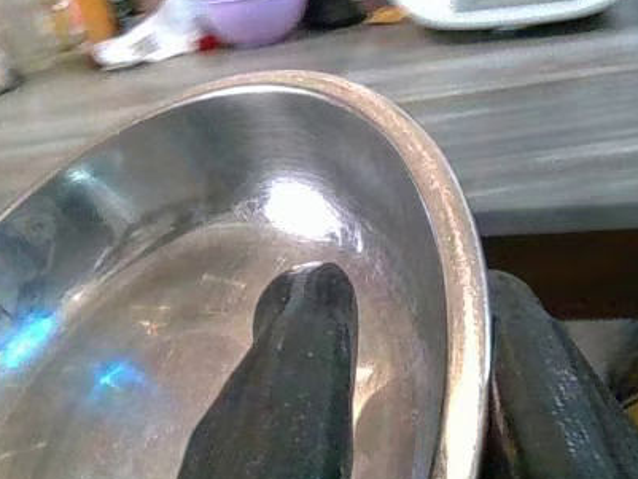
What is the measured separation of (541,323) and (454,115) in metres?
0.407

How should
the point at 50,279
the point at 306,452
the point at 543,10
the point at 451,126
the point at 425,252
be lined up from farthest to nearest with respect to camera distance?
the point at 543,10 → the point at 451,126 → the point at 50,279 → the point at 425,252 → the point at 306,452

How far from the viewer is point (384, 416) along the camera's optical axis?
0.381 ft

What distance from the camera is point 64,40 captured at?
0.970 metres

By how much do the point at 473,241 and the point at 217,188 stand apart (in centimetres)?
10.2

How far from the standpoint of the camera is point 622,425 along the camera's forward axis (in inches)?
2.57

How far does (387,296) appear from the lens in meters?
0.128

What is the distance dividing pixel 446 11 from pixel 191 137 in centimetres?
55.4

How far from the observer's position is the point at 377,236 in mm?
133

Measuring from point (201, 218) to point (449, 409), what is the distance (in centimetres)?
12.6

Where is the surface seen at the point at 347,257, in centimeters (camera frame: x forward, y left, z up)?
(14.3, -0.6, -0.4)

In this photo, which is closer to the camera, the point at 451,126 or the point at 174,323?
the point at 174,323

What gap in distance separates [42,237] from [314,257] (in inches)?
3.32

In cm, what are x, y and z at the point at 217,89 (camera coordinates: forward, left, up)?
(15.6, 2.4, 3.5)

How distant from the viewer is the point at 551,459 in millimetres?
60

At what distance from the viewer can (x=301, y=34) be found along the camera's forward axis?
33.43 inches

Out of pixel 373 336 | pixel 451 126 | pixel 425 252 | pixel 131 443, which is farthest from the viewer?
pixel 451 126

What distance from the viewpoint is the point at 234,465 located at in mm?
61

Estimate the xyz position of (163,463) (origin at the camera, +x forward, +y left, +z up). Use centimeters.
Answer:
(14.8, 3.6, -5.1)

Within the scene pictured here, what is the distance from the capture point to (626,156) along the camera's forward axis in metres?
0.361

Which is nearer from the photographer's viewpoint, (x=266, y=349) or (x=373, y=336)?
(x=266, y=349)

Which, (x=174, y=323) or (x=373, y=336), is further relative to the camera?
(x=174, y=323)

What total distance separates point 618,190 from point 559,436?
0.299 m
